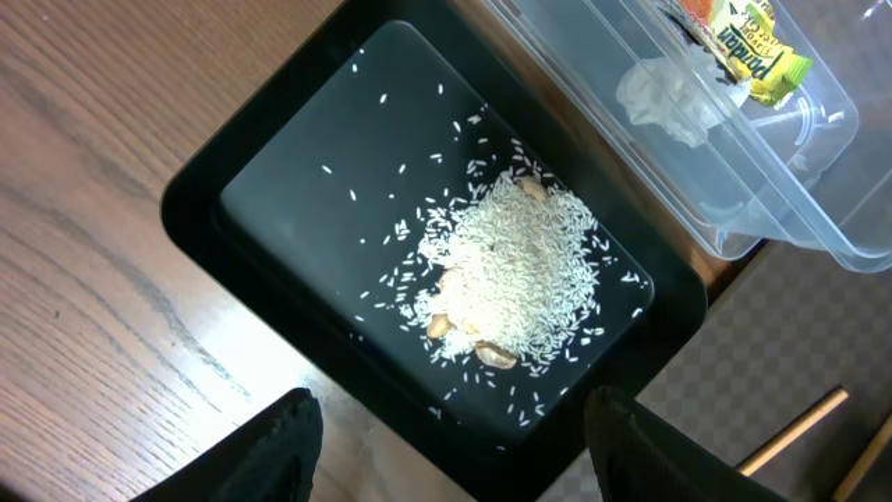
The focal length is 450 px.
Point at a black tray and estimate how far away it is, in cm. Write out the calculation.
Pixel: (265, 218)
Endpoints: (323, 370), (558, 127)
Apparent size = √((558 - 323)² + (370 - 127)²) = 338 px
Actual size ≈ 20.2 cm
Distance = focal length × actual size / apparent size = 450 × 20.2 / 338 = 26.9 cm
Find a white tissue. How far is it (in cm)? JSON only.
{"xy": [664, 102], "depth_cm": 24.2}
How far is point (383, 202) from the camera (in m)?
0.278
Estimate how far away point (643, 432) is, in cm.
7.2
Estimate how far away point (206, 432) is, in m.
0.282
